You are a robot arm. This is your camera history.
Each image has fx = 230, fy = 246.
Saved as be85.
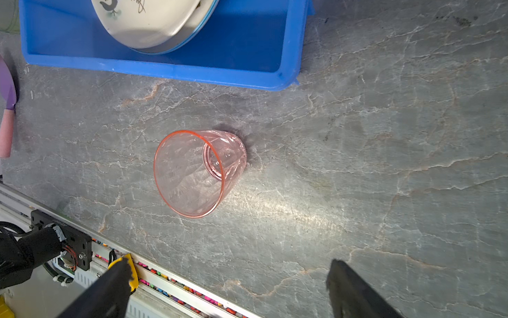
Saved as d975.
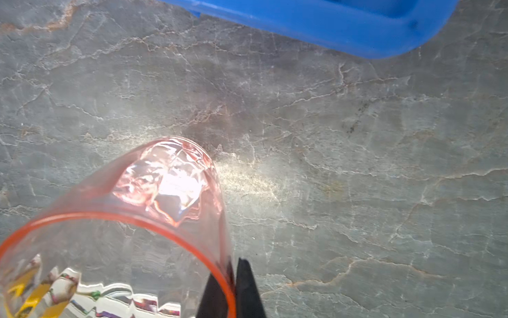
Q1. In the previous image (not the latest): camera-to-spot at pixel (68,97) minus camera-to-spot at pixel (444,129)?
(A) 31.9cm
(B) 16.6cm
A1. (B) 16.6cm

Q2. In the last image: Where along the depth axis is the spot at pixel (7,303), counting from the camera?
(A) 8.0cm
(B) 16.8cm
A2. (A) 8.0cm

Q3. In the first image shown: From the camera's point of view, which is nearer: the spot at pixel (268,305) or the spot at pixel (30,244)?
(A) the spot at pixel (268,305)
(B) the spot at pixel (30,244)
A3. (A) the spot at pixel (268,305)

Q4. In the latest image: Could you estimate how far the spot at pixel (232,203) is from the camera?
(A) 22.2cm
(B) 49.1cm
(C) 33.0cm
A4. (A) 22.2cm

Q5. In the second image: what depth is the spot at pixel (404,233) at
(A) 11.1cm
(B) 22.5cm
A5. (B) 22.5cm

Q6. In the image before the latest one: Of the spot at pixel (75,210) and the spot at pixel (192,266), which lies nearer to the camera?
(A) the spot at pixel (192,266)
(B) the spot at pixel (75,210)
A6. (A) the spot at pixel (192,266)

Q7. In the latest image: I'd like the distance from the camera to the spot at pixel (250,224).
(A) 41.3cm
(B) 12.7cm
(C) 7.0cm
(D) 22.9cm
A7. (D) 22.9cm

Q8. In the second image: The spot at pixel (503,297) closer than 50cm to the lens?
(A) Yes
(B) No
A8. (A) Yes

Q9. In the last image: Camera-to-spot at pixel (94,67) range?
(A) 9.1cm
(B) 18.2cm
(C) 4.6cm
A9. (B) 18.2cm

